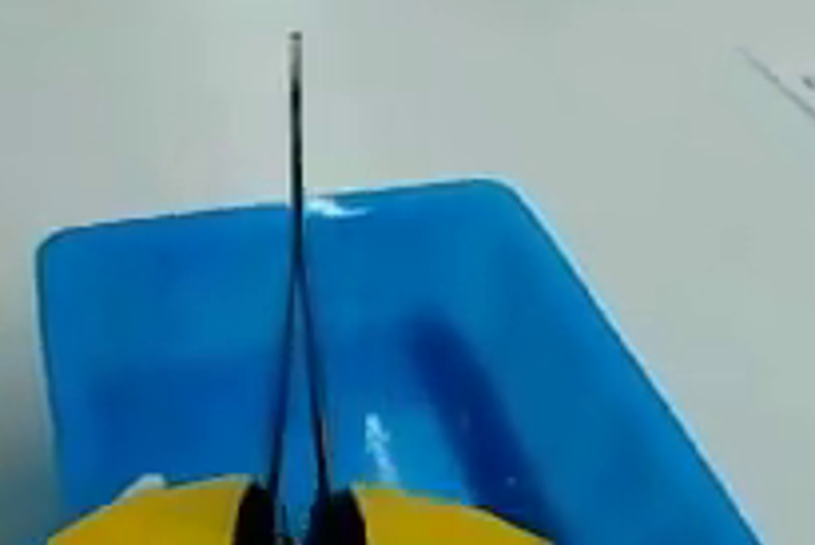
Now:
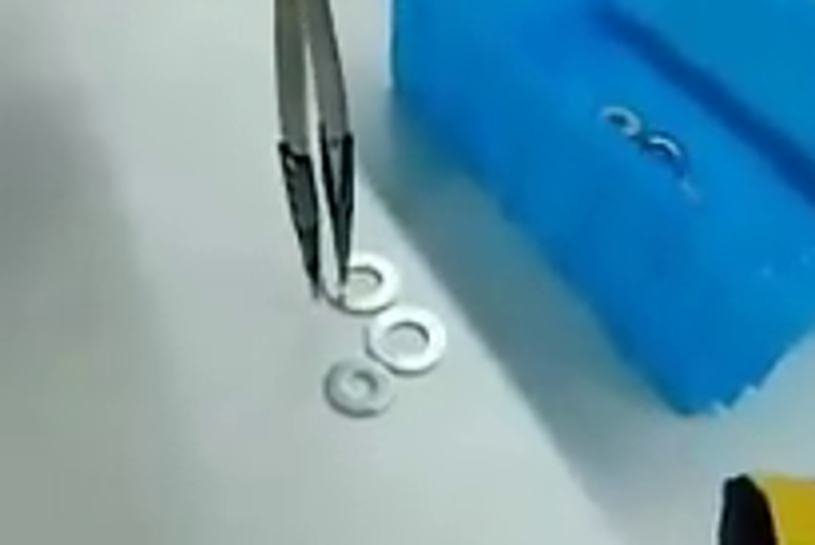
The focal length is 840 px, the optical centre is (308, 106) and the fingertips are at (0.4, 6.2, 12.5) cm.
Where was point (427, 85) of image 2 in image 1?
[66, 439]
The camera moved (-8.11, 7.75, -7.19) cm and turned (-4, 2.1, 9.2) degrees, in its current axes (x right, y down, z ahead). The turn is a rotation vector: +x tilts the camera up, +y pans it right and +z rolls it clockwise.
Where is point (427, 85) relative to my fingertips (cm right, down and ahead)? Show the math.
Same point in image 1: (66, 439)
Lens distortion: large, but it has little effect on this depth
Corrected for the turn = (66, 439) rotated by (4, -2.1, -9.2) degrees = (90, 412)
Parallax in x = 90 − 427 = -337 px
Pixels from centre = 90 − 308 = -218 px
Depth = (focal length × move right − pixels from centre × move ahead) / parallax = (840 × (-8.11) − (-218) × (-7.19)) / (-337) = (-6812.4 − 1567.42) / (-337) = -8379.82 / (-337) = 24.9 cm
Right of the camera = (x − centre x) × depth / focal length = (427 − 308) × 24.9 / 840 = 3.5 cm
Down from the camera = (y − centre y) × depth / focal length = (85 − 106) × 24.9 / 840 = -0.6 cm
From the fingertips = (right, down, depth) − fingertips = (3.5, -0.6, 24.9) − (0.4, 6.2, 12.5) = (3.1, -6.8, 12.4) cm
Between the fingers? no
